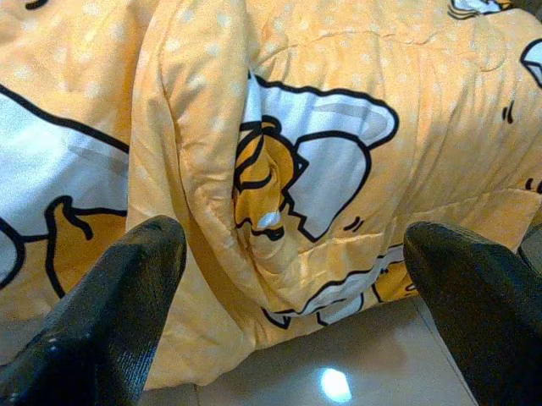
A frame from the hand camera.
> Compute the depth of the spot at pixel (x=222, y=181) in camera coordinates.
10 inches
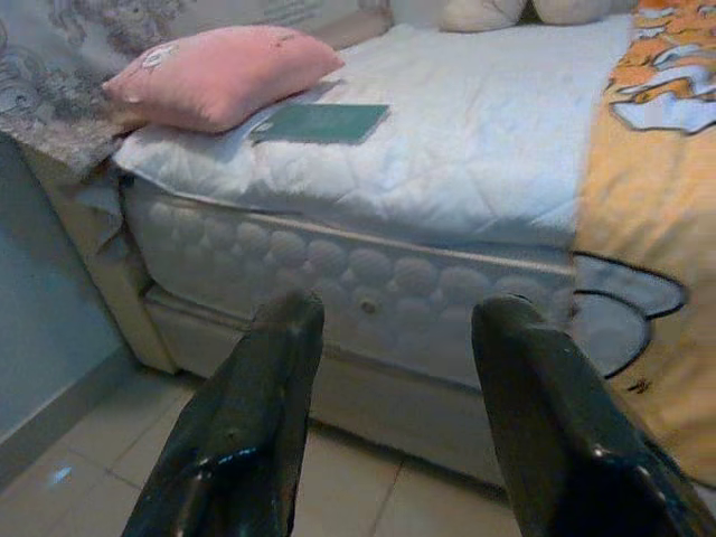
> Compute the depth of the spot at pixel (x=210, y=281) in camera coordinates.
33 inches
